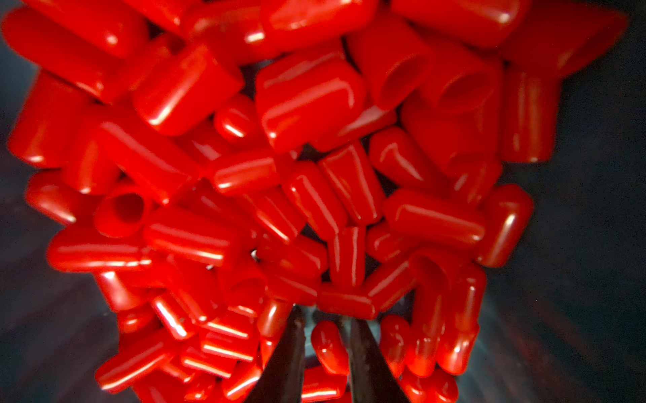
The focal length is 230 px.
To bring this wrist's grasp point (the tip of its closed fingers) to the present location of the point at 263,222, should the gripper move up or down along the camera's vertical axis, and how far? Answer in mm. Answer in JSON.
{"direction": "up", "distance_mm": 43}

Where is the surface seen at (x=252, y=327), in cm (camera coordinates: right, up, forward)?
(-2.8, -4.8, 8.9)

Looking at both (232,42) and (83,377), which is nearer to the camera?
(232,42)

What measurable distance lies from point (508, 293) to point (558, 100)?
0.180ft

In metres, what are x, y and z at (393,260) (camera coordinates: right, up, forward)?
(0.023, -0.020, 0.074)

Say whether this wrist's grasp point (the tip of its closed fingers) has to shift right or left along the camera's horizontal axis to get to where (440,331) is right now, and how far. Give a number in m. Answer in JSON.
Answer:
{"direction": "right", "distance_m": 0.042}

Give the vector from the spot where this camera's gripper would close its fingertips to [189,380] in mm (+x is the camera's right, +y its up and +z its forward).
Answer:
(-58, -23, 1)

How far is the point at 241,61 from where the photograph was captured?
2.17 inches

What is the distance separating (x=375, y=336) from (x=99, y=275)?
105 millimetres

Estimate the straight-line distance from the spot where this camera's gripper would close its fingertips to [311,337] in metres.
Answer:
0.008

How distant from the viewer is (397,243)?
0.071 metres

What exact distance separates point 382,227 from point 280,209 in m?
0.032

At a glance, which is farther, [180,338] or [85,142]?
[180,338]

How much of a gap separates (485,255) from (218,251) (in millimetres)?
77

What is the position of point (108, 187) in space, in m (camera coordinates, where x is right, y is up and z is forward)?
(-0.062, 0.002, 0.065)

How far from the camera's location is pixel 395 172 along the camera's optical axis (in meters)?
0.063

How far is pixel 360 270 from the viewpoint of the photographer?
75 mm

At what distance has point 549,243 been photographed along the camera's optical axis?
6.1 cm

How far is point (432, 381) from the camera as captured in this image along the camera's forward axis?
9.8 centimetres

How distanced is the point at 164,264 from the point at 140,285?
26 mm

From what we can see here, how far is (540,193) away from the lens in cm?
6.2

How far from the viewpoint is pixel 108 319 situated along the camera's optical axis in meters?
0.087

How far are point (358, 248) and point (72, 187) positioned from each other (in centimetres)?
8.4

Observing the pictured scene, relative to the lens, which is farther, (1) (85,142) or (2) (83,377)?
(2) (83,377)

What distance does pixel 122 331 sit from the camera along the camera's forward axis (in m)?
0.088
